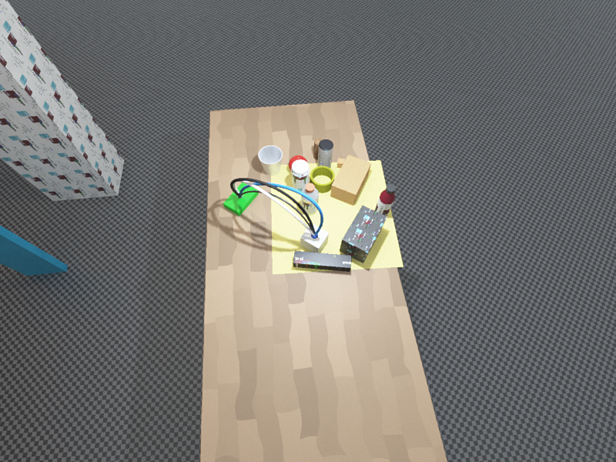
Input: The bottle located at (306, 202) — depth?
[1] 1.13 m
[2] 0.71 m
Output: [1]
Input: Estimate the distance from the camera to the can located at (325, 153).
[1] 1.19 m
[2] 1.76 m
Output: [1]
Input: Range to the point at (370, 149)?
[1] 1.65 m
[2] 2.51 m
Output: [2]
Input: How far back from the lens is the cup located at (271, 157)?
[1] 1.28 m
[2] 0.32 m
[3] 0.64 m
[4] 2.56 m
Output: [1]
